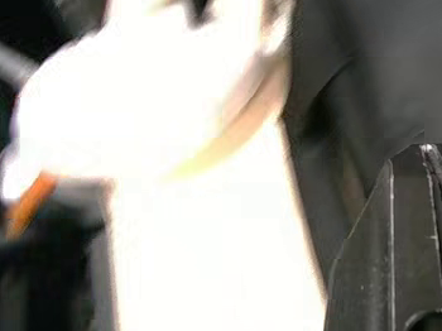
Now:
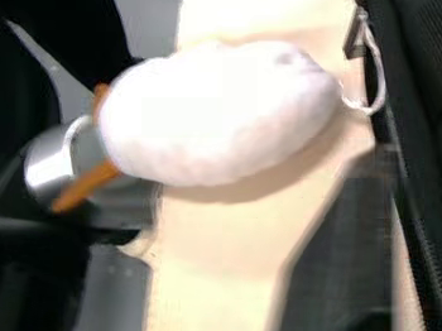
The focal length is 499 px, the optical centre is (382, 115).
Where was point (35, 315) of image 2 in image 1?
[41, 315]
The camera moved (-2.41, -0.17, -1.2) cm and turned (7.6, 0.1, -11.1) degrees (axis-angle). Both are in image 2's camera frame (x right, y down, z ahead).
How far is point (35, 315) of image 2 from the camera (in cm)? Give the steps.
In image 1: (41, 315)
Lens distortion: small
Corrected for the turn = (41, 315) rotated by (-7.6, -0.1, 11.1) degrees = (-20, 321)
Parallax in x = -20 - 35 = -55 px
Pixels from centre = -20 - 382 = -402 px
Depth = (focal length * move right - pixels from centre * move ahead) / parallax = (499 * (-2.41) - (-402) * (-1.2)) / (-55) = (-1202.59 - 482.4) / (-55) = -1684.99 / (-55) = 30.6 cm
